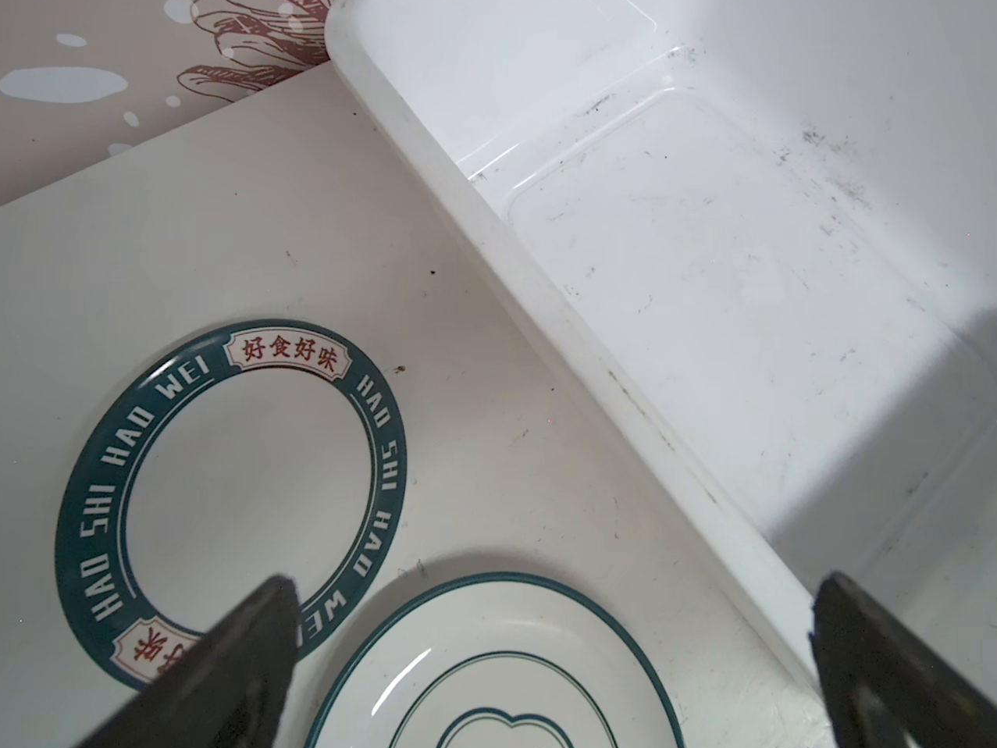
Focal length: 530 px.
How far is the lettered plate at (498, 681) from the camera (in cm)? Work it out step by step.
True size ≈ 15.5 cm
Opposite edges: (340, 674), (656, 674)
Size in pixels = 656 − 340 = 316 px
Distance = focal length × true size / size in pixels = 530 × 15.5 / 316 = 26.0 cm
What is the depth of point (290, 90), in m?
0.423
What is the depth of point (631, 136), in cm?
40.6
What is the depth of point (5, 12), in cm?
31.9
